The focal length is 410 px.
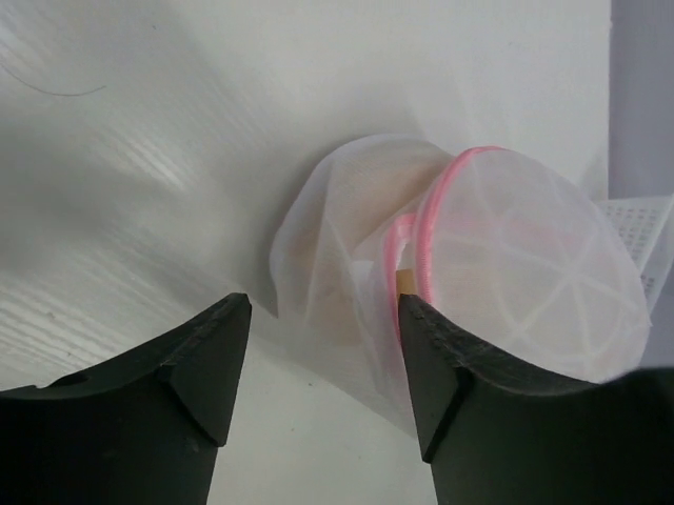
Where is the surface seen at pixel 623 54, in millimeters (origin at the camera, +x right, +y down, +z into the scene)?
(362, -260, 519)

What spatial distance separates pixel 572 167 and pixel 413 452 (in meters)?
0.406

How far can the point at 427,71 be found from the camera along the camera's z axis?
10.96 inches

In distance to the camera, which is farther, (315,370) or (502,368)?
(315,370)

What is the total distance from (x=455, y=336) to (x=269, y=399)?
195mm

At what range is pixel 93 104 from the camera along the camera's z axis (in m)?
0.153

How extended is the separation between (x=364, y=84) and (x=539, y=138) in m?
0.277

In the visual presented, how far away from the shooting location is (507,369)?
0.079 metres

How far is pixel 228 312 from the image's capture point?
0.126 meters

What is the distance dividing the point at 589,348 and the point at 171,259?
8.23 inches

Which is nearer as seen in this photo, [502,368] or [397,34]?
[502,368]

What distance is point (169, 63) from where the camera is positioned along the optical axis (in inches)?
6.58

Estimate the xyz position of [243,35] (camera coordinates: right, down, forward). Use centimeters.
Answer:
(-4.3, -10.1, 18.5)

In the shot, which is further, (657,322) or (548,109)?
(657,322)

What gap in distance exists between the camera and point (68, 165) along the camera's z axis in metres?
0.154

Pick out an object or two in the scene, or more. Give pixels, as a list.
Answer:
- bag [516, 263]

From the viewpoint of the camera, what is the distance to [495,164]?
209mm

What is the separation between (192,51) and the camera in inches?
6.77
